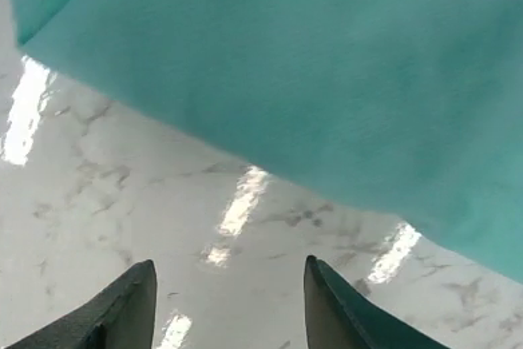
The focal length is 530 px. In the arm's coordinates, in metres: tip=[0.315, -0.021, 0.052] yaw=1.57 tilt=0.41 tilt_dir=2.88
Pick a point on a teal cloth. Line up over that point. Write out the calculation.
Teal cloth: pixel (400, 47)
Where the gripper would land: (216, 210)
Gap right in the image ≈ 0.058 m
Gap up in the image ≈ 0.055 m
Image right, in the arm's axes = (cos(yaw), sin(yaw)) = (cos(1.57), sin(1.57)) = (0.001, 1.000)
Image up, in the arm's axes = (-sin(yaw), cos(yaw)) = (-1.000, 0.001)
Move = gap right × image right + gap up × image up = 0.058 × (0.001, 1.000) + 0.055 × (-1.000, 0.001) = (-0.055, 0.058) m
New position = tip + move = (0.315, -0.021) + (-0.055, 0.058) = (0.260, 0.037) m
Length of the move = √((-0.055)² + 0.058²) = 0.080 m
Lined up before moving (within 0.02 m)? 0.080 ≥ 0.02, so no
